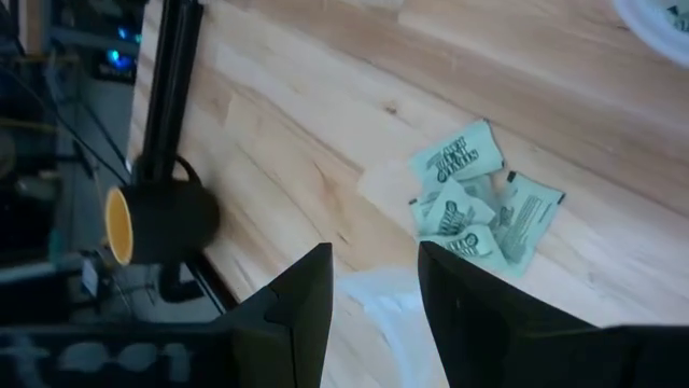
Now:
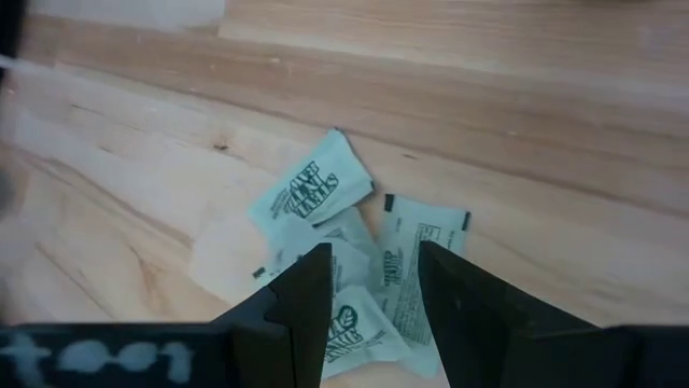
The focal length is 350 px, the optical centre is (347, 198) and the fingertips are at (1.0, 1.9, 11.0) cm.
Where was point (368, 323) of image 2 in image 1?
[484, 246]
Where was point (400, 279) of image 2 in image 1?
[509, 224]
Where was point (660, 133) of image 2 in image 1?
out of view
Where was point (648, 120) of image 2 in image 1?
out of view
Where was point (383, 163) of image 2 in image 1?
[513, 150]
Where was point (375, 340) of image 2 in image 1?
[486, 255]
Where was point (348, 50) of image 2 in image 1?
[503, 60]
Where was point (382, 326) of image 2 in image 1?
[493, 248]
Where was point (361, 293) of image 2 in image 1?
[484, 229]
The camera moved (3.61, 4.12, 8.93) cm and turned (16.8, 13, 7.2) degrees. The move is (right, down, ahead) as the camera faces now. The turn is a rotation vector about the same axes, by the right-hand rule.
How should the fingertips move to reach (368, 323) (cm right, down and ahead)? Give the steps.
In image 1: (484, 246)
Lens distortion: small
With the camera's turn undone = (484, 246) rotated by (-16.8, -13, -7.2) degrees = (417, 338)
Disparity in x = 417 - 368 = 49 px
Pixels from centre = 417 - 347 = 70 px
Depth = (focal length * move right - pixels from centre * move ahead) / disparity = (350 * 3.61 - 70 * 8.93) / 49 = (1263.5 - 625.1) / 49 = 638.4 / 49 = 13.0 cm
Right of the camera = (x - centre x) * depth / focal length = (368 - 347) * 13.0 / 350 = 0.8 cm
Down from the camera = (y - centre y) * depth / focal length = (323 - 198) * 13.0 / 350 = 4.6 cm
Offset = (right, down, depth) - fingertips = (0.8, 4.6, 13.0) - (1.0, 1.9, 11.0) = (-0.2, 2.7, 2.0) cm
Between the fingers? no
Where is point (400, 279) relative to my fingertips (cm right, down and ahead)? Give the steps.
In image 1: (509, 224)
Lens distortion: small
With the camera's turn undone = (509, 224) rotated by (-16.8, -13, -7.2) degrees = (435, 311)
Disparity in x = 435 - 400 = 35 px
Pixels from centre = 435 - 347 = 88 px
Depth = (focal length * move right - pixels from centre * move ahead) / disparity = (350 * 3.61 - 88 * 8.93) / 35 = (1263.5 - 785.84) / 35 = 477.66 / 35 = 13.6 cm
Right of the camera = (x - centre x) * depth / focal length = (400 - 347) * 13.6 / 350 = 2.1 cm
Down from the camera = (y - centre y) * depth / focal length = (279 - 198) * 13.6 / 350 = 3.1 cm
Offset = (right, down, depth) - fingertips = (2.1, 3.1, 13.6) - (1.0, 1.9, 11.0) = (1.1, 1.2, 2.6) cm
Between the fingers? no
